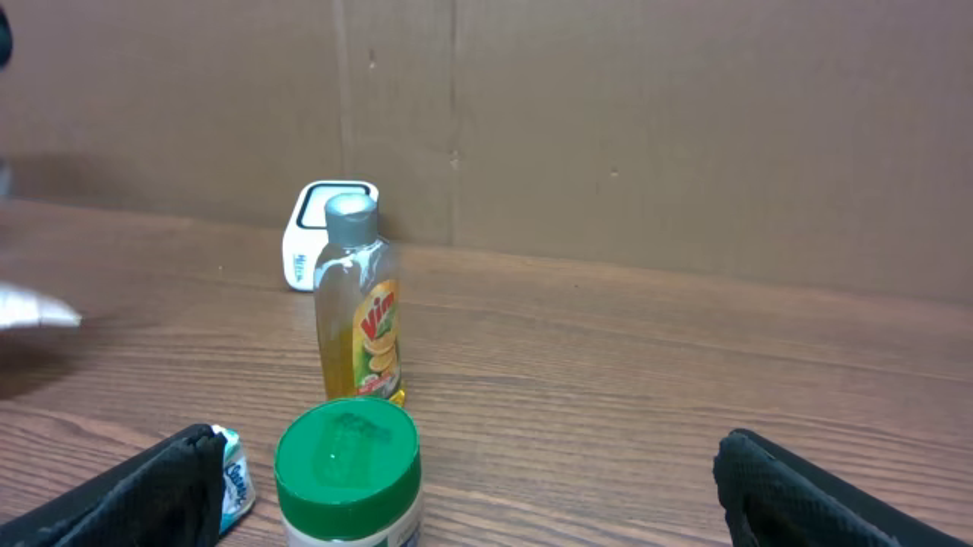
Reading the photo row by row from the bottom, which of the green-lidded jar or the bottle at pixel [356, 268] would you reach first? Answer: the green-lidded jar
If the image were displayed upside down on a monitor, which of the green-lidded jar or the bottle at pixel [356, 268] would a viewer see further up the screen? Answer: the green-lidded jar
